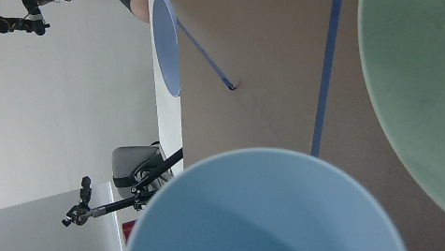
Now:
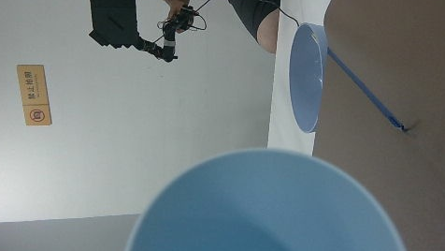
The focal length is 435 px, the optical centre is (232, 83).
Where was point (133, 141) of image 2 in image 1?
[22, 126]
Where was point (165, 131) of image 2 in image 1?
[56, 110]
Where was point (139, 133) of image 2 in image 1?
[28, 116]
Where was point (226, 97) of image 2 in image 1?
[115, 67]
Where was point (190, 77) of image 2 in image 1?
[73, 51]
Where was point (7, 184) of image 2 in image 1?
out of view
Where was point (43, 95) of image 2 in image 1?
out of view
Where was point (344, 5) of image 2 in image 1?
out of view
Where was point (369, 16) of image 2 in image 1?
out of view
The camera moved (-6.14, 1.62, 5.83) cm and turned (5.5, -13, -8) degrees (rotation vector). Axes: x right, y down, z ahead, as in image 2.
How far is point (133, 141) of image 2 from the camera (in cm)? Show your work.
Match in image 1: (22, 126)
Lens distortion: small
Corrected for the turn = (22, 126) rotated by (-5.5, 13, 8) degrees = (125, 142)
Shift in x = 125 - 133 = -8 px, too small to triangulate
Depth ≈ 269.3 cm
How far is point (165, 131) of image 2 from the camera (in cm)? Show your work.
Match in image 1: (56, 110)
Lens distortion: small
Corrected for the turn = (56, 110) rotated by (-5.5, 13, 8) degrees = (157, 132)
Shift in x = 157 - 165 = -8 px, too small to triangulate
Depth ≈ 270.3 cm
